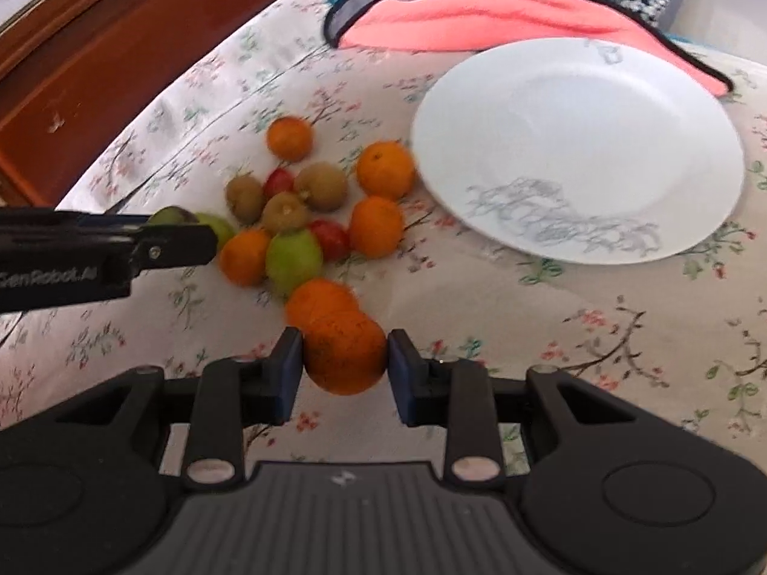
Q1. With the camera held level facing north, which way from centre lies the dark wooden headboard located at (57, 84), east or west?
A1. west

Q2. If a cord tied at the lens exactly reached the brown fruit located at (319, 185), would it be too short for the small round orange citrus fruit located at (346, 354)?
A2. no

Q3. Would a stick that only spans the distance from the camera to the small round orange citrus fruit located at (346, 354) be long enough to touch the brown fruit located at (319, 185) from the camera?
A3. no

